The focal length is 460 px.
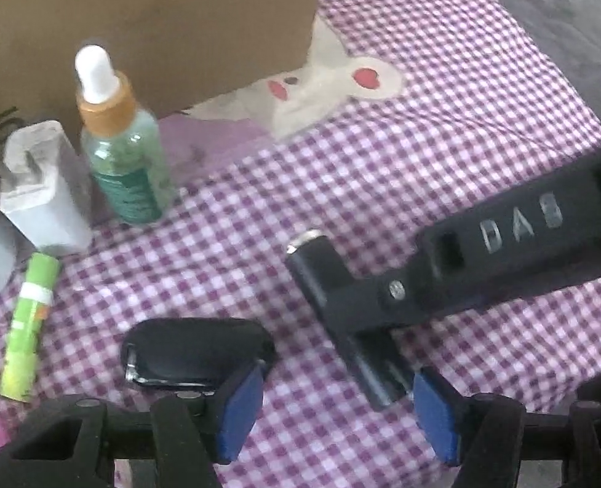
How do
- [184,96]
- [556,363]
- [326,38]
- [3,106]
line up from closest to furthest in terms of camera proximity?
[3,106]
[556,363]
[184,96]
[326,38]

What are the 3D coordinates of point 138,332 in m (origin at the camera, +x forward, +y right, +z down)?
(0.189, -0.071, 0.038)

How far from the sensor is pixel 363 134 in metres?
0.250

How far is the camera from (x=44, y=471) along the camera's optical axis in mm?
64

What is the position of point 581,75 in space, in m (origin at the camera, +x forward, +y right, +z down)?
(0.905, 0.664, -0.417)

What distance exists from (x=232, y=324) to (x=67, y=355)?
0.084 metres

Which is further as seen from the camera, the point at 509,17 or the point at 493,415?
the point at 509,17

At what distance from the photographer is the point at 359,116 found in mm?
256

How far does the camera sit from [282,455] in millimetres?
184

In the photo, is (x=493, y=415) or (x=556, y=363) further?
(x=556, y=363)

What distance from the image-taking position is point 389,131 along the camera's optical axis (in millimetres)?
252

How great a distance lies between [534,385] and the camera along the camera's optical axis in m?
0.200

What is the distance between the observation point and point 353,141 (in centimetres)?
24.8

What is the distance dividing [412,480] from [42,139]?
0.748ft

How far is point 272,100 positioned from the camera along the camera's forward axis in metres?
0.257

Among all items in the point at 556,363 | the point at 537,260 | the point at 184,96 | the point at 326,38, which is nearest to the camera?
the point at 537,260

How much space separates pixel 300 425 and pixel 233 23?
19.4cm

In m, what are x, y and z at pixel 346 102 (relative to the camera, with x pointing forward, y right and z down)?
(0.260, 0.026, -0.083)

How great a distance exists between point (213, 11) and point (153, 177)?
3.32 inches

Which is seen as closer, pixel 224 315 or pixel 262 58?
pixel 224 315

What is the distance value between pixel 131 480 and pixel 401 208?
0.599 feet

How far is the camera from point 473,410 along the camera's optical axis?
0.295 ft

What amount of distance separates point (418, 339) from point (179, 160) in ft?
0.501
